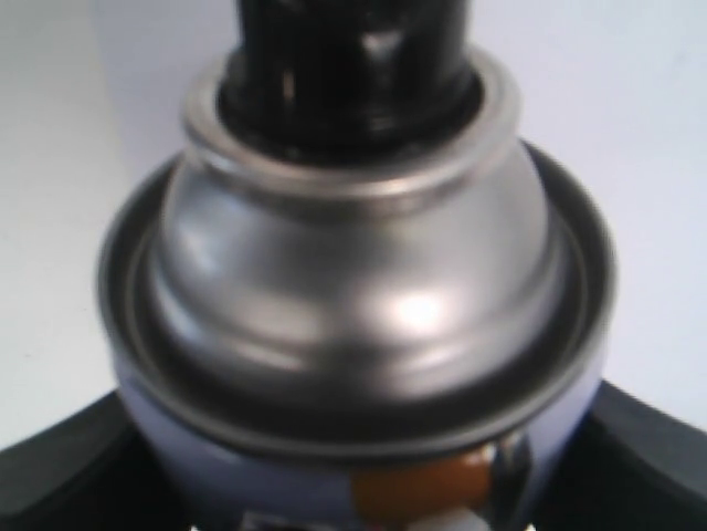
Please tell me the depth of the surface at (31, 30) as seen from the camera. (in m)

around 0.180 meters

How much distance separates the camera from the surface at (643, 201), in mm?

around 192 millimeters

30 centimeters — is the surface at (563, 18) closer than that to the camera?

yes

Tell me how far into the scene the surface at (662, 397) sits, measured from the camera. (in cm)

around 20.8 centimeters

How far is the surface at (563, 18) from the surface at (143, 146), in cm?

around 14.6 centimeters

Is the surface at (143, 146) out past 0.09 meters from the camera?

yes

